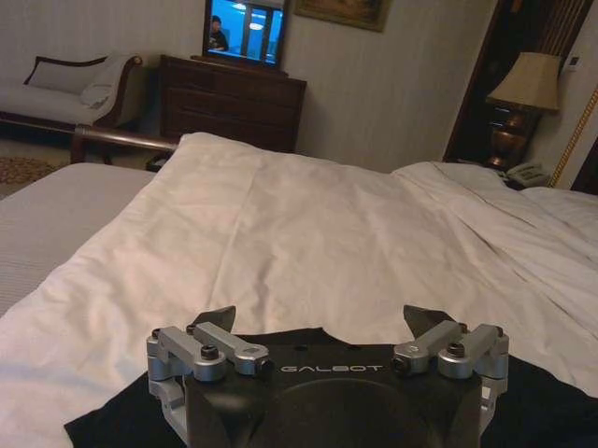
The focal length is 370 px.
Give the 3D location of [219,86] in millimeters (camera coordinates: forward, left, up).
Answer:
(2935, 653, 1148)

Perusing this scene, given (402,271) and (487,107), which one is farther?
(487,107)

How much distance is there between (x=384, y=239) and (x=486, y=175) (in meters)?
1.00

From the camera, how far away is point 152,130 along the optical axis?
10.907 ft

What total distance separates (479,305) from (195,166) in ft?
3.23

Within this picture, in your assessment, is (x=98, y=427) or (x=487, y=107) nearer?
(x=98, y=427)

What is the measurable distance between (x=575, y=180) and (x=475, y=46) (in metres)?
1.95

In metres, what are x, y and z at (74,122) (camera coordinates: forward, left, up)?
(2.795, 1.734, 0.820)

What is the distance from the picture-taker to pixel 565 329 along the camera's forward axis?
78.2 cm

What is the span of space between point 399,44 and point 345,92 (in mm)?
638

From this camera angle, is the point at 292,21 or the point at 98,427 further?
the point at 292,21

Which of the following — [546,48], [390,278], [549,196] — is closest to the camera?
[390,278]

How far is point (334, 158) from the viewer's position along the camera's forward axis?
3743 mm

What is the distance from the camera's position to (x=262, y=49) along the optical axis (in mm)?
3269

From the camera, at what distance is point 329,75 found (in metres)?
3.42

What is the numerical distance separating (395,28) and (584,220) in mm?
2510

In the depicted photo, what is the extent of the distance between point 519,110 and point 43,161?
3.35m

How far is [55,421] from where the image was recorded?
41.1 cm

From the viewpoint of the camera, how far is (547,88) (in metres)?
2.20

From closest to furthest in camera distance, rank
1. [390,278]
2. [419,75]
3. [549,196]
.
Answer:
[390,278]
[549,196]
[419,75]

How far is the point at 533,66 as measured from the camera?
220.3 cm

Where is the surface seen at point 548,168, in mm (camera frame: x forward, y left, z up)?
(2353, -1593, 395)

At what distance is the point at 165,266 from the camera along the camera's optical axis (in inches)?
27.44
